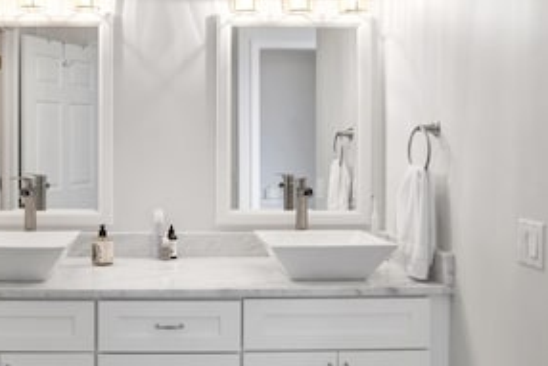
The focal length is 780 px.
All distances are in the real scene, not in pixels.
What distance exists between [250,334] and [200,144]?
0.93m

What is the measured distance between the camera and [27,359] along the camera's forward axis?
2457 mm

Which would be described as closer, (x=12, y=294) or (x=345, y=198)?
(x=12, y=294)

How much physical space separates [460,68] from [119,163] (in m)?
1.41

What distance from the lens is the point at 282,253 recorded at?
265cm

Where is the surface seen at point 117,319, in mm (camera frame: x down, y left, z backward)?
(443, 508, -2505)

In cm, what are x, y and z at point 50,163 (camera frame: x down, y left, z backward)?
(-8, 91, -308)

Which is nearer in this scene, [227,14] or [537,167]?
[537,167]

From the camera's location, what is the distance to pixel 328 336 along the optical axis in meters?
2.62

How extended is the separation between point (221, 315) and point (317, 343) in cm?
33

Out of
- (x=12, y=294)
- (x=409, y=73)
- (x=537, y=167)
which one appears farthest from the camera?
(x=409, y=73)

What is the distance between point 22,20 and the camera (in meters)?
3.03

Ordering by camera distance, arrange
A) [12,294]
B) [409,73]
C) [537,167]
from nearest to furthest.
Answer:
[537,167] → [12,294] → [409,73]

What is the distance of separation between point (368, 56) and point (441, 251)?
3.13 ft

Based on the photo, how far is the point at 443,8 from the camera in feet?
8.55

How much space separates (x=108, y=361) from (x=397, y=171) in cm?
135

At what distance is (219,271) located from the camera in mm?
2867

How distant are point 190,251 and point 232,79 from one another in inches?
28.6

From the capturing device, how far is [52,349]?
8.10ft

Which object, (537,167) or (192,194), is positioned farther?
(192,194)

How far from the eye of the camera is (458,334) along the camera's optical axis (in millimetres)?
2599

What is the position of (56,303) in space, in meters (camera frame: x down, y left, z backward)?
(0.39, 0.70, -2.47)

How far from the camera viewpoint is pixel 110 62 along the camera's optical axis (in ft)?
10.2
